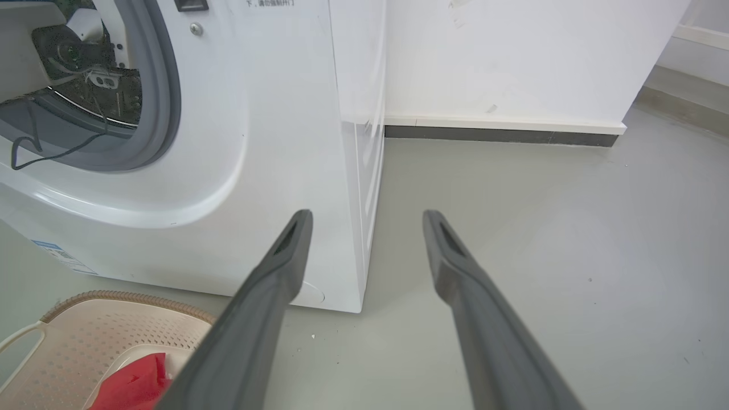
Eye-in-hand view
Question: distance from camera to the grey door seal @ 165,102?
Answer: It's roughly 245 millimeters from the lens.

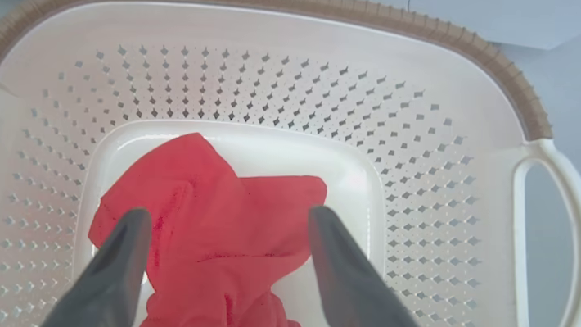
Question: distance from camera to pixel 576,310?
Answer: It's roughly 196 millimeters from the lens.

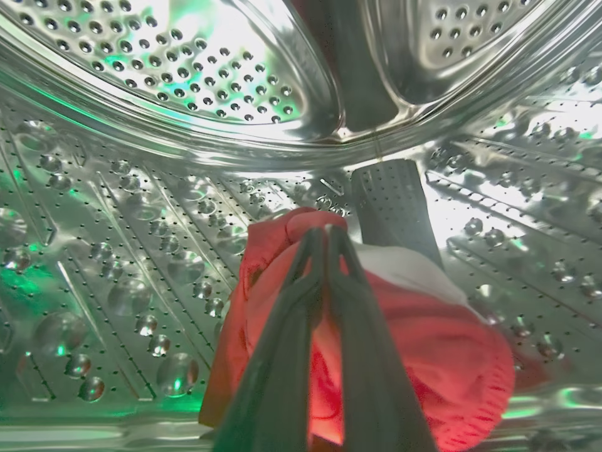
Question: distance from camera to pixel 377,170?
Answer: It's roughly 302 millimeters from the lens.

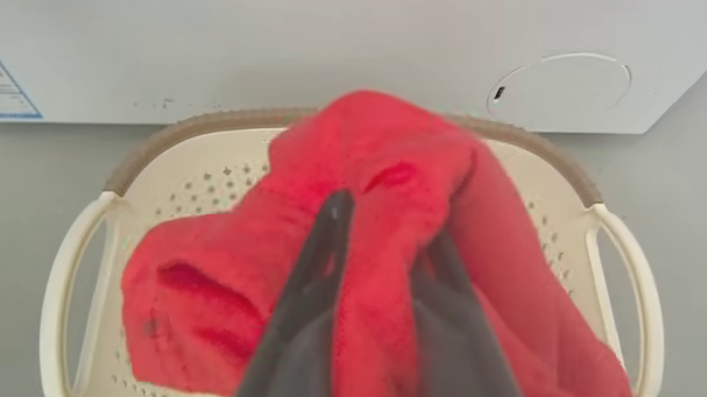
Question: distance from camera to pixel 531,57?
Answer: It's roughly 417 millimeters from the lens.

